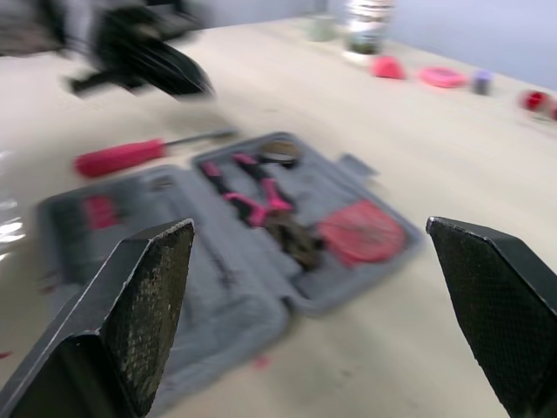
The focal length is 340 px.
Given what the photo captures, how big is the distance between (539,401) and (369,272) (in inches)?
7.04

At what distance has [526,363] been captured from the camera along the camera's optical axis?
0.06m

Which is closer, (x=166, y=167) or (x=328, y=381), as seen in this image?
(x=328, y=381)

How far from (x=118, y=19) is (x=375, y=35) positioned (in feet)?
1.52

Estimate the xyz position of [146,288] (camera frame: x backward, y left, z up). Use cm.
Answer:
(-6.8, 2.7, -1.6)

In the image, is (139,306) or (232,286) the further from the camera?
(232,286)

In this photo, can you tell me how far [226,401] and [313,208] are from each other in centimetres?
15.6

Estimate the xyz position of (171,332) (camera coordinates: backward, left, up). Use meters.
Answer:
(-0.081, 0.026, -0.030)

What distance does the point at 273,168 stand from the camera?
1.054 feet

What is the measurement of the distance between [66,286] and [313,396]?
171mm

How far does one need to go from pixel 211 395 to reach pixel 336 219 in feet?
0.49

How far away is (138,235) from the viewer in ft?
0.25

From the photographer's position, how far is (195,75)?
0.26 metres

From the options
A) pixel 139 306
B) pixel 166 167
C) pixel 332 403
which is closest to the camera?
pixel 139 306

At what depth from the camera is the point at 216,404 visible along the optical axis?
177 millimetres

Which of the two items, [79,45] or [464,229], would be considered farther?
[79,45]

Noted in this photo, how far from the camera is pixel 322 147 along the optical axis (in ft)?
1.25

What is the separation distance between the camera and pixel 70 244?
246 mm

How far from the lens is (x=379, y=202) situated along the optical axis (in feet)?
0.93

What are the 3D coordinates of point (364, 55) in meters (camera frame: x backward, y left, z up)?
(-0.607, -0.150, 0.273)

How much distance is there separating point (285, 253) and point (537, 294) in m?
0.19

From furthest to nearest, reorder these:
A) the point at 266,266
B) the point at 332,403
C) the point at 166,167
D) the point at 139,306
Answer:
the point at 166,167
the point at 266,266
the point at 332,403
the point at 139,306

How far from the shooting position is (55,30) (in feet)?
0.92
